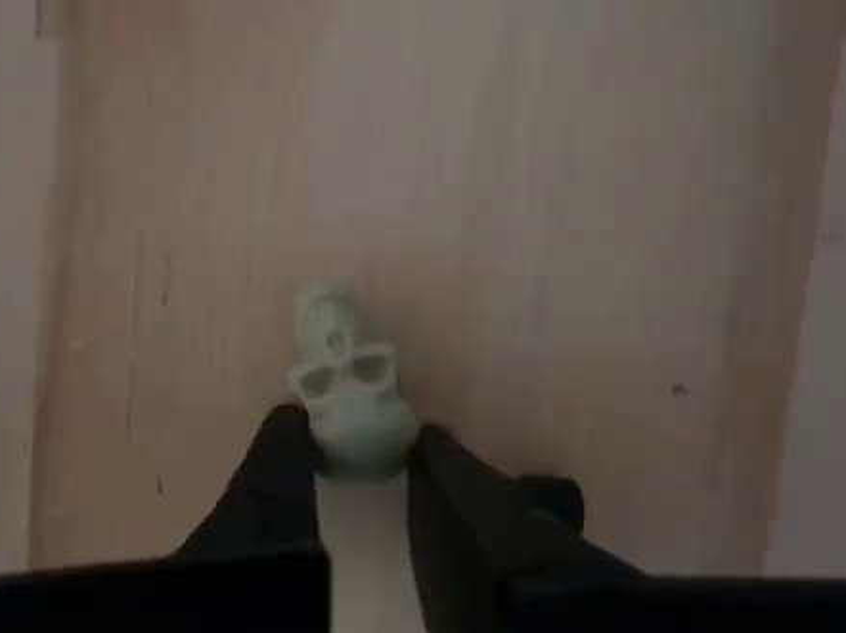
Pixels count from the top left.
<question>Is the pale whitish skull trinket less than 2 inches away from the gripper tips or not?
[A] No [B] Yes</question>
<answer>[B] Yes</answer>
